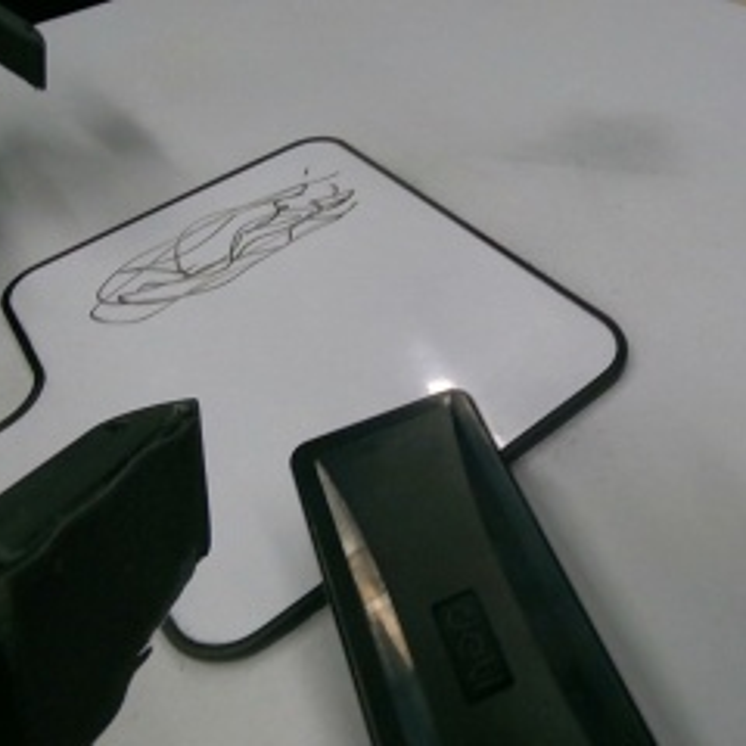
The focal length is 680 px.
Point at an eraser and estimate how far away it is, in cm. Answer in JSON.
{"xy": [455, 592], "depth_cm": 14.2}
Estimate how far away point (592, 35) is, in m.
0.378
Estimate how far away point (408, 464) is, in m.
0.163
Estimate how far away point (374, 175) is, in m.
0.301
